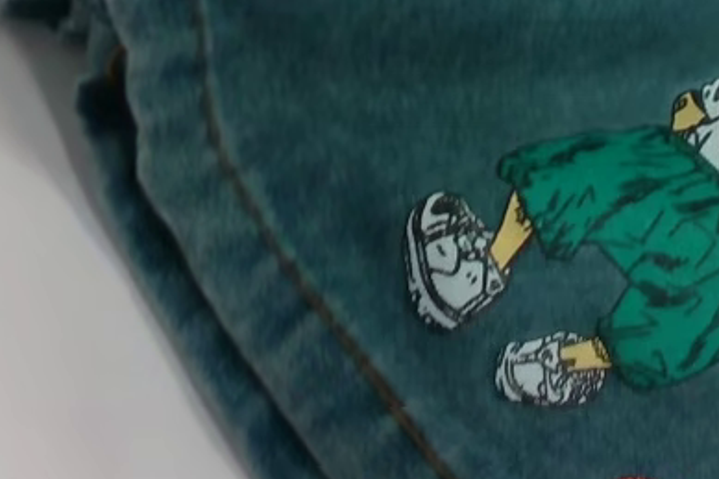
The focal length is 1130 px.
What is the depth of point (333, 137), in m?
0.21
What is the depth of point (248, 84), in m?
0.20
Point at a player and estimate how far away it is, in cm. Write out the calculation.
Position in the image: (716, 206)
Endpoints: (623, 132), (705, 366)
Span in pixels = sqrt((705 - 623)^2 + (366 - 132)^2) = 248 px
Actual span ≈ 5.5 cm
Depth = focal length * actual span / span in pixels = 1130 * 5.5 / 248 = 25.1 cm
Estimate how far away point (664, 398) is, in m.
0.23
